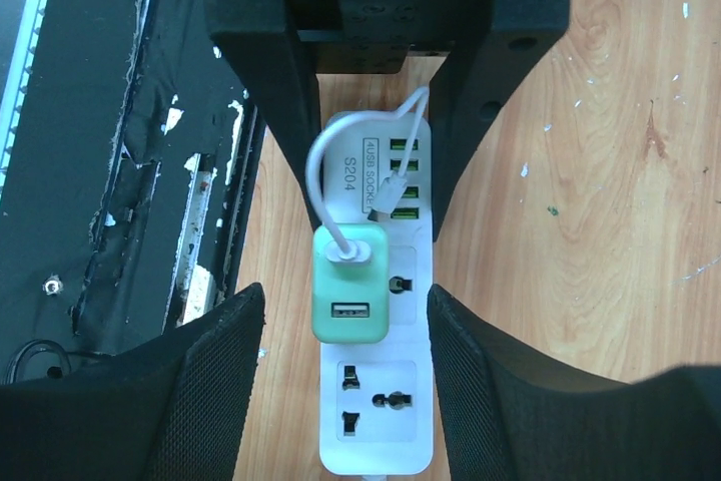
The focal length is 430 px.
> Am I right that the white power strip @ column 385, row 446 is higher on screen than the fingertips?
no
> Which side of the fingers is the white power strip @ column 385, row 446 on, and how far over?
1.6 cm to the right
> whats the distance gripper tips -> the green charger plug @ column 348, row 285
approx. 0.5 cm
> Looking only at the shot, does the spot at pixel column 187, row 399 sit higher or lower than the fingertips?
lower
